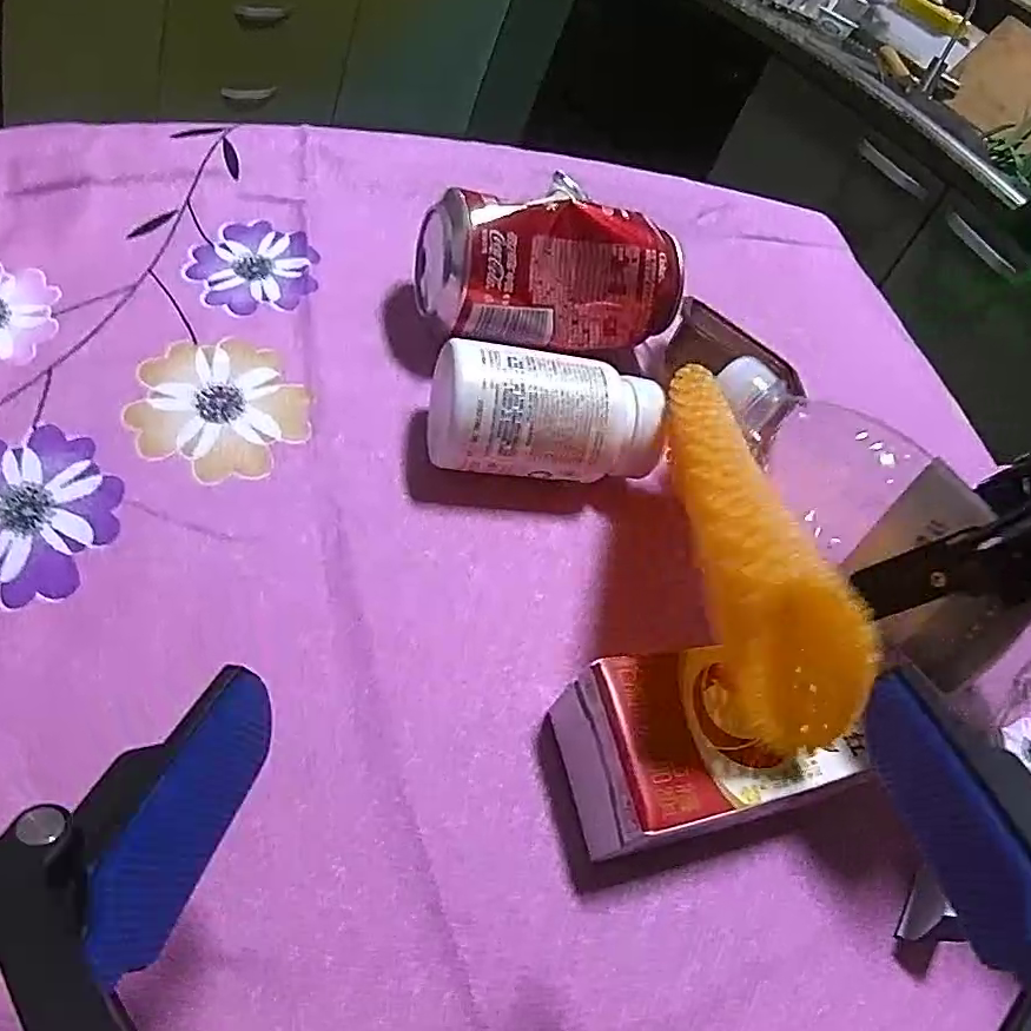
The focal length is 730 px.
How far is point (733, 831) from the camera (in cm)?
21.4
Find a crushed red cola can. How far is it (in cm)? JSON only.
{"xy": [550, 273], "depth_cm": 30.0}
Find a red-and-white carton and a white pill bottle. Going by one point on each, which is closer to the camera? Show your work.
Red-and-white carton: pixel (704, 762), depth ~ 18.6 cm
White pill bottle: pixel (539, 409), depth ~ 24.7 cm
Depths: 18.6 < 24.7
Closer to the camera: red-and-white carton
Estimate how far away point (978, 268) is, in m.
0.82
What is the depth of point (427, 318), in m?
0.30
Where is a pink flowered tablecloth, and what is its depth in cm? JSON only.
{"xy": [338, 645], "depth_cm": 21.1}
